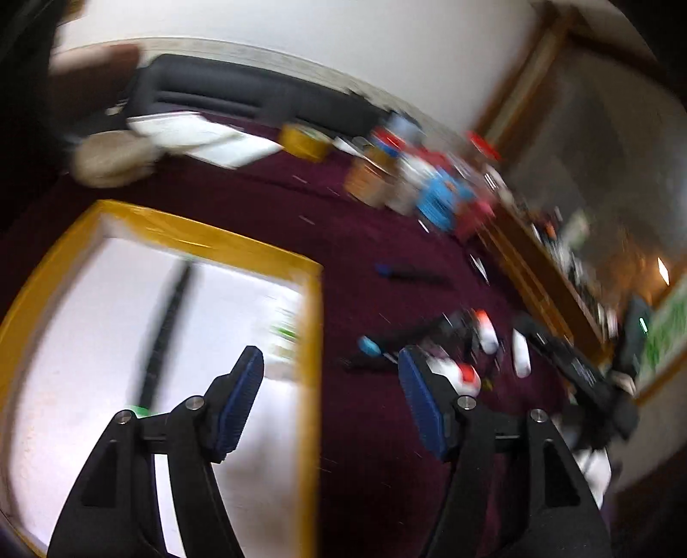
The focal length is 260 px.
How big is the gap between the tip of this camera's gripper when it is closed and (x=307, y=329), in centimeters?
6.8

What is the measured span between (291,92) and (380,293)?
4.412 feet

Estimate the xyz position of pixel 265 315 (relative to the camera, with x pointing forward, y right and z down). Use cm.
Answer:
(20.2, -5.1, 2.6)

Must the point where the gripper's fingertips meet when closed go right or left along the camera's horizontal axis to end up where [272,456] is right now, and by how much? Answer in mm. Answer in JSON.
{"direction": "left", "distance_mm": 40}

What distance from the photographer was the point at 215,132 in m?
0.450

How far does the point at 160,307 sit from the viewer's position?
7.32 inches

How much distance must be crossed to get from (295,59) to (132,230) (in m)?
1.586

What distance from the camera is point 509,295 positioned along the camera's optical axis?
0.450 m

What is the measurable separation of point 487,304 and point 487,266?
0.125 metres

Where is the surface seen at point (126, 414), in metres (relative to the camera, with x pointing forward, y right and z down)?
(0.060, -0.068, 0.044)

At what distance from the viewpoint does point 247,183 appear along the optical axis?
0.372 metres

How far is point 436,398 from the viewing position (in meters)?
0.076

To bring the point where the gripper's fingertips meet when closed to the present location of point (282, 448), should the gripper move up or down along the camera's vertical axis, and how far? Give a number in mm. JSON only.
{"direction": "down", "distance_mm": 82}

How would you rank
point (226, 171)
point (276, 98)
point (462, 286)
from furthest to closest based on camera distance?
point (276, 98) → point (462, 286) → point (226, 171)

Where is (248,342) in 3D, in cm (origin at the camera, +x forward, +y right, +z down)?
(20.4, -6.6, 4.9)

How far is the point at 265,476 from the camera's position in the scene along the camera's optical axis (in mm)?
139

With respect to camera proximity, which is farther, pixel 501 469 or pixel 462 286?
pixel 462 286

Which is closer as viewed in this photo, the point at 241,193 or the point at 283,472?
the point at 283,472

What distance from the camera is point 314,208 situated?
0.398 metres

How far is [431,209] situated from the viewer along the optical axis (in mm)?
500

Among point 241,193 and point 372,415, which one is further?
point 241,193

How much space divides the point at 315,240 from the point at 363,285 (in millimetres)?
86

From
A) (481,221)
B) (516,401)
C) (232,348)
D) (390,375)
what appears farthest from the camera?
(481,221)

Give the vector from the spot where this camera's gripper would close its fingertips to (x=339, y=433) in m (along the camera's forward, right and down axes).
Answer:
(0.056, 0.007, 0.086)

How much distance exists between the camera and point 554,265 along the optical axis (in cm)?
76.9

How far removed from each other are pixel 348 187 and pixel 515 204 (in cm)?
119.6

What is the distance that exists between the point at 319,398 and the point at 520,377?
35.4cm
